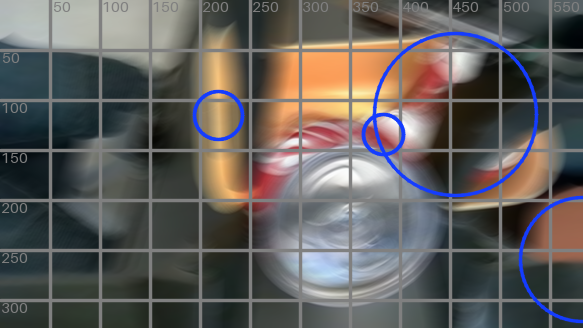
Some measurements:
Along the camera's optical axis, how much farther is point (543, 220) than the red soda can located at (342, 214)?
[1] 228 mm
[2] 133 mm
[1]
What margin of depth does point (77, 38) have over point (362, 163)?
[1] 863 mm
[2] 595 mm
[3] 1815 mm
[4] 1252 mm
[4]
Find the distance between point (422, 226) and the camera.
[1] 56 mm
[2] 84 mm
[2]
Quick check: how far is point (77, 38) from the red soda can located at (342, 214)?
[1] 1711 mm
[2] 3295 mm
[1]
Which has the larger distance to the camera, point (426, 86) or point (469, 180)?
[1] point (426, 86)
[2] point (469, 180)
[1]
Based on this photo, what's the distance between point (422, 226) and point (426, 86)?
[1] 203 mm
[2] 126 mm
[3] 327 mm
[1]
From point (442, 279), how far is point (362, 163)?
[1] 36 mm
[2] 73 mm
[1]
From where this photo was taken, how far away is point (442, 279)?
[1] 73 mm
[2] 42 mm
[1]
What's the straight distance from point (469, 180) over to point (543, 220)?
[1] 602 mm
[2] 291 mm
[2]
